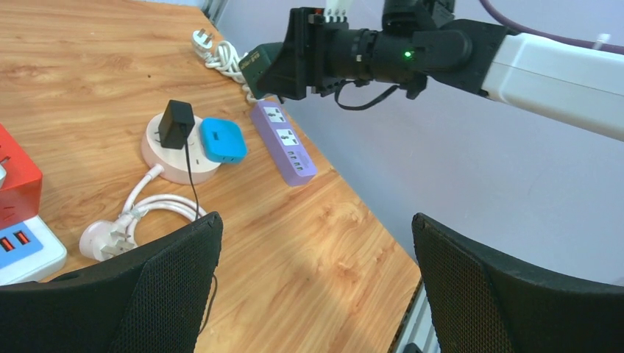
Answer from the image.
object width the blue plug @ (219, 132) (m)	0.057
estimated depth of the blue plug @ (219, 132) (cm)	42.9
